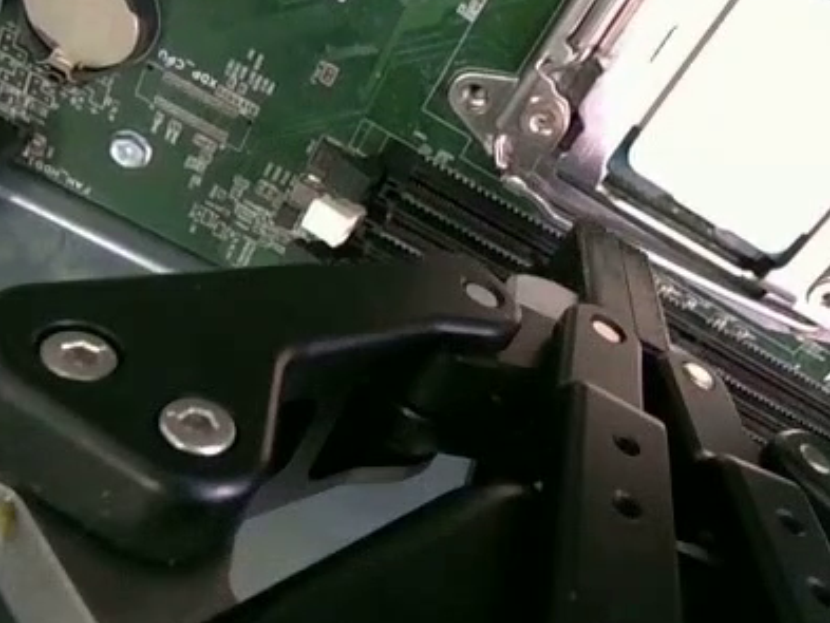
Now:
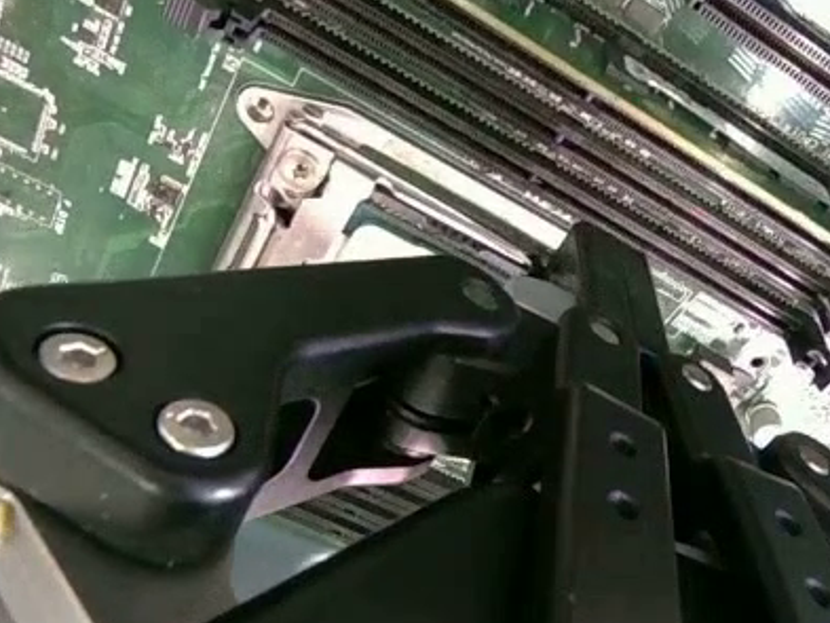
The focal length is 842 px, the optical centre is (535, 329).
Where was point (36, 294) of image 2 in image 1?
on the gripper
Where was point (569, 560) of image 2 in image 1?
on the gripper
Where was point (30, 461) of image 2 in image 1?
on the gripper
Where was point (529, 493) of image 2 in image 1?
on the gripper
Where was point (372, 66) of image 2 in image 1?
out of view
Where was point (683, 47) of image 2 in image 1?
out of view
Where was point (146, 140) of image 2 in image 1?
out of view
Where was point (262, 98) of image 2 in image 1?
out of view
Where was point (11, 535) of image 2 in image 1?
on the gripper
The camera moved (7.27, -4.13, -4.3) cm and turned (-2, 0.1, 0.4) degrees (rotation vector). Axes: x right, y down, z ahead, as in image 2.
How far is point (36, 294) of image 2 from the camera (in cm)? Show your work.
Match in image 1: it moves with the camera, so can't triangulate
Depth ≈ 7.6 cm
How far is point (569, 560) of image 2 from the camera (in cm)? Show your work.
Match in image 1: it moves with the camera, so can't triangulate
Depth ≈ 7.1 cm
